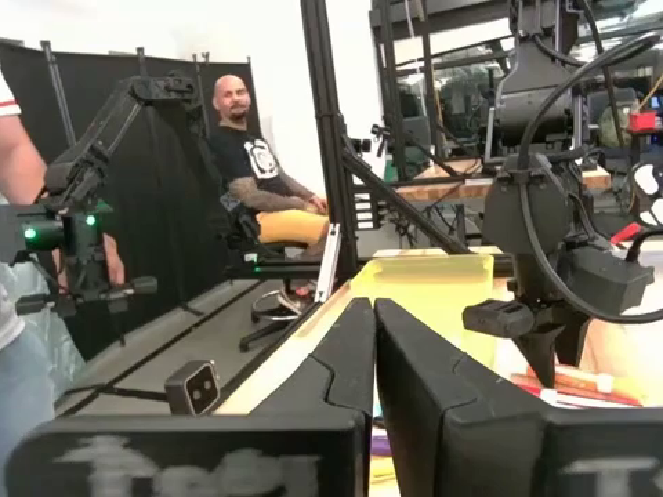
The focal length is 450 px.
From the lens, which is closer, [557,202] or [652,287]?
[557,202]

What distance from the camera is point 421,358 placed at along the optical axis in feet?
0.24

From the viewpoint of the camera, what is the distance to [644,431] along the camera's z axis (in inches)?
1.35

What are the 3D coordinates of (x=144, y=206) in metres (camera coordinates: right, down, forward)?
(-1.334, -0.300, 3.213)

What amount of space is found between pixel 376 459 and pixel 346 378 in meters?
0.35

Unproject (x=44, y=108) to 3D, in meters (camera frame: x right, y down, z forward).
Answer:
(-1.647, -0.806, 2.583)

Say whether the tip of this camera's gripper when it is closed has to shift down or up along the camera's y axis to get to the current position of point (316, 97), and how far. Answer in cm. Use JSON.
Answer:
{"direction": "up", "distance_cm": 27.9}

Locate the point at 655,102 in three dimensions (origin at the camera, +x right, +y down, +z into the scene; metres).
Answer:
(2.575, -1.158, 3.491)

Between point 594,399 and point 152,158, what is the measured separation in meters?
3.33

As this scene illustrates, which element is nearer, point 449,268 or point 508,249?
point 508,249

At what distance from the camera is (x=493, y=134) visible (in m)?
0.41

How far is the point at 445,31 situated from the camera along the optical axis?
4519 mm

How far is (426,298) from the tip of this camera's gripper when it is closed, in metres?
0.51

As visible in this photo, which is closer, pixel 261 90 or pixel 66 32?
pixel 66 32

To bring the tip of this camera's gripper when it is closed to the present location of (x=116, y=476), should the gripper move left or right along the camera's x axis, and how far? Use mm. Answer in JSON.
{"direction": "left", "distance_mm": 29}

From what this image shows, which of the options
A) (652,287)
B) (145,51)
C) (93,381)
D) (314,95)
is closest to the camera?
(652,287)

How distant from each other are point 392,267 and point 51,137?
2.66 meters

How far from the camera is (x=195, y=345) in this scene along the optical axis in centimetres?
292.6

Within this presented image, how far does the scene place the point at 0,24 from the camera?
2616 millimetres

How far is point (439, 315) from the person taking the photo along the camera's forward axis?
1.941 ft

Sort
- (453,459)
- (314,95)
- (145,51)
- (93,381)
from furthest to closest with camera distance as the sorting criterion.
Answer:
(145,51) > (93,381) > (314,95) > (453,459)

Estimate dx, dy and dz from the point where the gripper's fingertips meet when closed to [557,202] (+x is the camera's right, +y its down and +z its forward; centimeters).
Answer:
(15.6, -5.3, 22.2)

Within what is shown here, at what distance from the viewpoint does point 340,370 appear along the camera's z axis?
0.229ft

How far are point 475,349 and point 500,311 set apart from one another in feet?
0.49

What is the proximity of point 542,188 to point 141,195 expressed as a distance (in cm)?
324.5

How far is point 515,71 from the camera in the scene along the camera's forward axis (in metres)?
0.42

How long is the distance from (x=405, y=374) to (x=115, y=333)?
343.4cm
